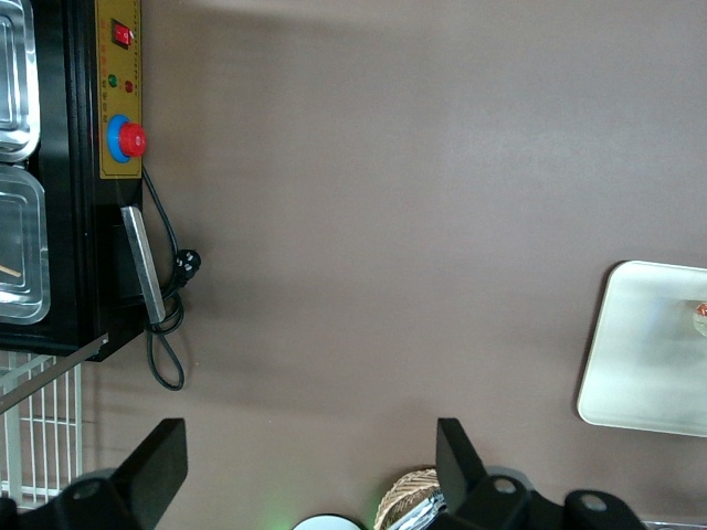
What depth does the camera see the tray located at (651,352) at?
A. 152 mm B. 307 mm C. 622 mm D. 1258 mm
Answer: C
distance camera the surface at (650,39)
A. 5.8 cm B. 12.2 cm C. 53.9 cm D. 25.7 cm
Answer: C
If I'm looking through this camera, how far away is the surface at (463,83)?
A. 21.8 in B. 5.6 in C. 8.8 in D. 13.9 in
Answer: A
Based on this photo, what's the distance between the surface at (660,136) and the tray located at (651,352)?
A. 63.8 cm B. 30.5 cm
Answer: B
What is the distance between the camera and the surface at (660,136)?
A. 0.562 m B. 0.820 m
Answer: A
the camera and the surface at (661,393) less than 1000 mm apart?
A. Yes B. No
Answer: A
